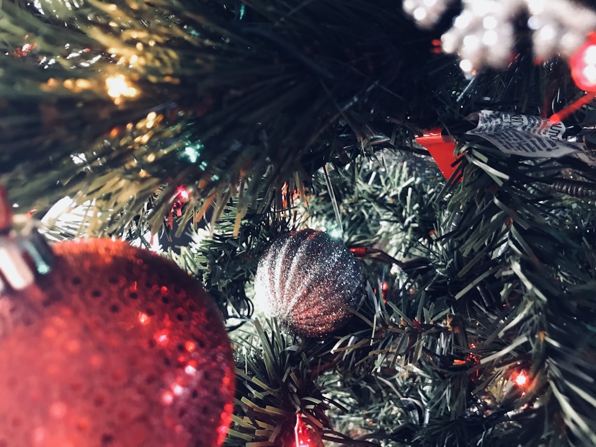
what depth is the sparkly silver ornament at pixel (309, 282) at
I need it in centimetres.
roughly 31.7 cm
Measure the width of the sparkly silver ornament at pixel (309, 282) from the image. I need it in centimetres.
roughly 5.8 cm
